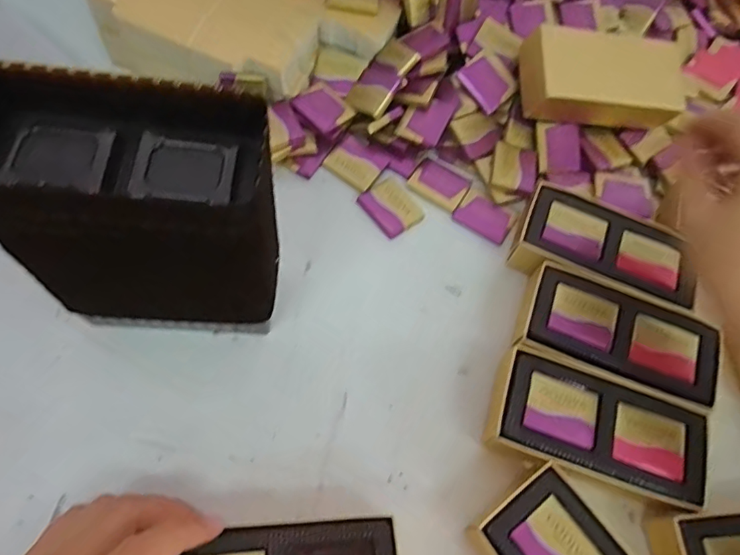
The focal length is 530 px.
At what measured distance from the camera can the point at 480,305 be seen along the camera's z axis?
1.146 feet

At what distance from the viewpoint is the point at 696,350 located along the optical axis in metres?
0.315

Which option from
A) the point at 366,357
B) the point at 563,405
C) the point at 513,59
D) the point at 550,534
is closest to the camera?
the point at 550,534

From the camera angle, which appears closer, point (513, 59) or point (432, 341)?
point (432, 341)

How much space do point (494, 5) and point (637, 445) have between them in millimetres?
332

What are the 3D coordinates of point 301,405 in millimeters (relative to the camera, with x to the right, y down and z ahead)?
(-40, 75, 309)

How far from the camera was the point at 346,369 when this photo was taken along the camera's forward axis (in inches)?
12.63

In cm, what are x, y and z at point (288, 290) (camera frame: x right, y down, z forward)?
(-5.2, 0.8, 34.0)

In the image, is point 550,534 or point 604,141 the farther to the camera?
point 604,141

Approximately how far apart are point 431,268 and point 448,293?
21mm

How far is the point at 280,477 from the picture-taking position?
11.43 inches

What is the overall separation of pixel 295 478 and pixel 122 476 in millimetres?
91

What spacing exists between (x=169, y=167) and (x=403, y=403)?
0.609ft

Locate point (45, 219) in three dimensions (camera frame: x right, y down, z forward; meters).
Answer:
(-0.125, -0.022, 0.203)

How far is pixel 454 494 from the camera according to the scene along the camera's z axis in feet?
0.964

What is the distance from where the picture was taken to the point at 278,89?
37.9 centimetres

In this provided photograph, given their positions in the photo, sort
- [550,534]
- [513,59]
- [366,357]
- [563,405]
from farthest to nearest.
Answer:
[513,59] > [366,357] > [563,405] > [550,534]

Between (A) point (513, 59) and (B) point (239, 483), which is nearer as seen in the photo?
(B) point (239, 483)

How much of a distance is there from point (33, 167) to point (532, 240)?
27.2cm

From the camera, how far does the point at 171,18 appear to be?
370 millimetres

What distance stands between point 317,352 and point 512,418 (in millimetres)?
120

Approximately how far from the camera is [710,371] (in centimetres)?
31.0

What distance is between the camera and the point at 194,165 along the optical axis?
8.58 inches
